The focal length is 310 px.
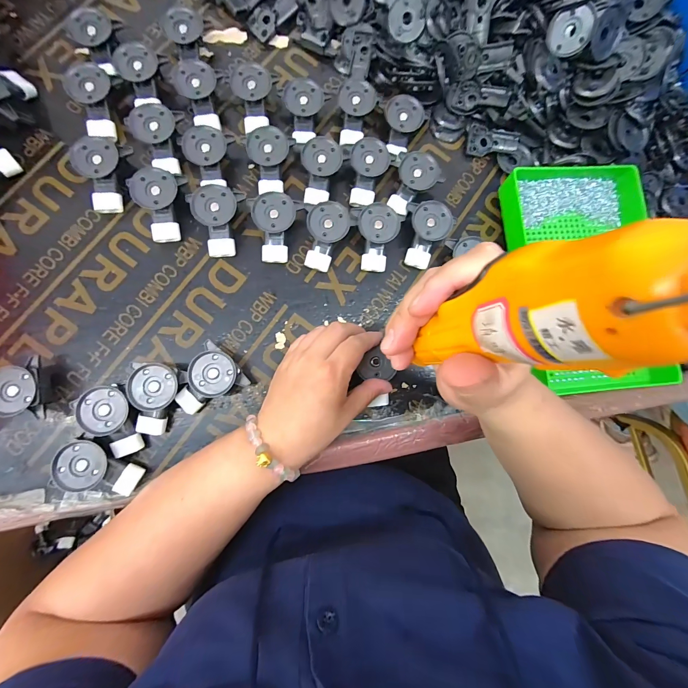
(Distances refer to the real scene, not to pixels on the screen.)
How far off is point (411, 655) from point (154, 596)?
0.195 metres

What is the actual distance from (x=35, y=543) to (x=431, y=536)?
2.783 feet

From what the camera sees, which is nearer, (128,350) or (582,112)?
(128,350)

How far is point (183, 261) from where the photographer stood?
33.3cm

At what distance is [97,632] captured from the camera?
223mm

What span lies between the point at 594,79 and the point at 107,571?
2.133 ft

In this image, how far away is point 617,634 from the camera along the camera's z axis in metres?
0.175

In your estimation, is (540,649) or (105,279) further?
(105,279)

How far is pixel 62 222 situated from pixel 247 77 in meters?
0.248

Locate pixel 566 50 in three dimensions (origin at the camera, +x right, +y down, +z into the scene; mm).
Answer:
(240, -317, 338)

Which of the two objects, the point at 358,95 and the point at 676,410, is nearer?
the point at 358,95

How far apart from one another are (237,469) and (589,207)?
47.0cm

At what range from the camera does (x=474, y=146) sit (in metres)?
0.377

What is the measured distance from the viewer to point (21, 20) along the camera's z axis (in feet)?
1.129

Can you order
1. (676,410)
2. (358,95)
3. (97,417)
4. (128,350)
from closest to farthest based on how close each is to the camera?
(97,417) → (128,350) → (358,95) → (676,410)

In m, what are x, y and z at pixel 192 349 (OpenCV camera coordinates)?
(-0.155, 0.005, 0.320)

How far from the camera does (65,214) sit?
0.327m

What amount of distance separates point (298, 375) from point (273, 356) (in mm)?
83

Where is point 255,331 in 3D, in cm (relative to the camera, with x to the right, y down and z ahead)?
(-9.4, -1.3, 33.1)

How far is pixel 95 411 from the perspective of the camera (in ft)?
0.920

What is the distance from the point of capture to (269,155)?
0.330 meters

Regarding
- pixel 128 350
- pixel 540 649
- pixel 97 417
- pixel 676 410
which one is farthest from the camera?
pixel 676 410

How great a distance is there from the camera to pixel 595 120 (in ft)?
1.145
